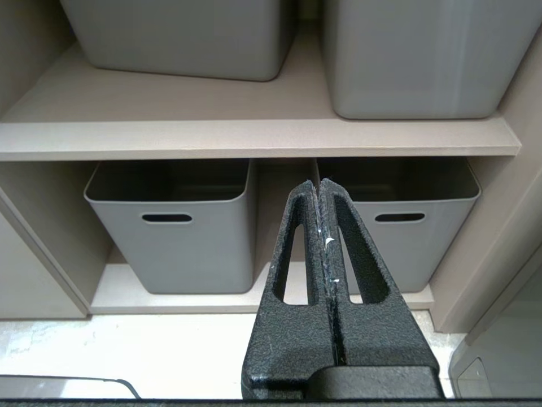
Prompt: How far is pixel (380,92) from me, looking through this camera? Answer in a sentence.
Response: The range from the camera to pixel (380,92) is 47.2 centimeters.

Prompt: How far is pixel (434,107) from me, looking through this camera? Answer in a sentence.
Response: The range from the camera to pixel (434,107) is 48.6 centimeters.

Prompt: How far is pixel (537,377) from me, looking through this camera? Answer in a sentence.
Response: The range from the camera to pixel (537,377) is 44.5 centimeters.

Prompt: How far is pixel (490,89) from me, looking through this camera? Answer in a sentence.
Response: The range from the camera to pixel (490,89) is 46.6 centimeters.

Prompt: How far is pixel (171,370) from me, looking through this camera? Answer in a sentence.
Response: The range from the camera to pixel (171,370) is 71.8 centimeters.

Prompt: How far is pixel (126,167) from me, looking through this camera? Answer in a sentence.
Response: The range from the camera to pixel (126,167) is 70.1 centimeters.

